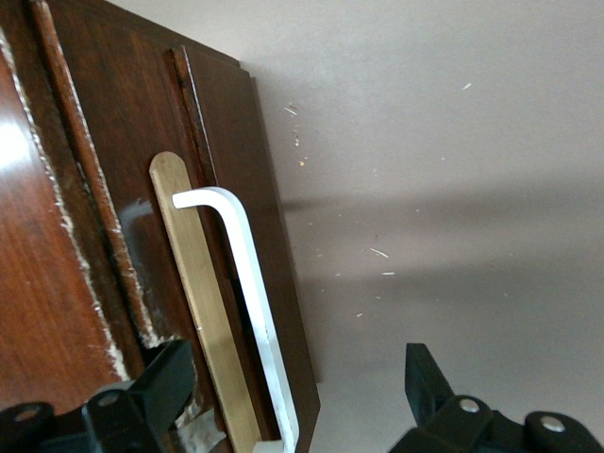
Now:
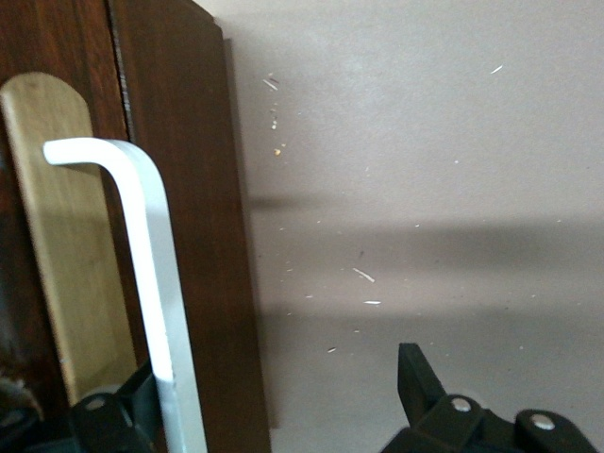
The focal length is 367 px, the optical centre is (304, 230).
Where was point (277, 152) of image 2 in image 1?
[301, 164]
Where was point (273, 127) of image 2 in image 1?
[296, 145]
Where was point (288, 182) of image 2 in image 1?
[312, 186]
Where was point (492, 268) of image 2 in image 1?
[478, 237]
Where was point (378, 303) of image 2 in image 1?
[393, 273]
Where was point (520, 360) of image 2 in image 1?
[506, 305]
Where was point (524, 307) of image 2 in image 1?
[505, 264]
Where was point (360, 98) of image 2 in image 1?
[363, 116]
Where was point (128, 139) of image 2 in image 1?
[211, 180]
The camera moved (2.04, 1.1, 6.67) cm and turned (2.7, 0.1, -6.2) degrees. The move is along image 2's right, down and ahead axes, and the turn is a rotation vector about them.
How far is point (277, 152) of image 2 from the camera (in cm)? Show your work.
Same point in image 1: (301, 164)
Lens distortion: small
Corrected for the turn = (301, 164) rotated by (-2.7, -0.1, 6.2) degrees = (307, 182)
Parallax in x = 307 - 277 = 30 px
Pixels from centre = 307 - 304 = 3 px
Depth = (focal length * move right - pixels from centre * move ahead) / parallax = (367 * 2.04 - 3 * 6.67) / 30 = (748.68 - 20.01) / 30 = 728.67 / 30 = 24.3 cm
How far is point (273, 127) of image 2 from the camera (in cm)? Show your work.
Same point in image 1: (296, 145)
Lens distortion: small
Corrected for the turn = (296, 145) rotated by (-2.7, -0.1, 6.2) degrees = (304, 163)
Parallax in y = 163 - 127 = 36 px
Pixels from centre = 163 - 230 = -67 px
Depth = (focal length * move down - pixels from centre * move ahead) / parallax = (367 * 1.1 - (-67) * 6.67) / 36 = (403.7 - (-446.89)) / 36 = 850.59 / 36 = 23.6 cm
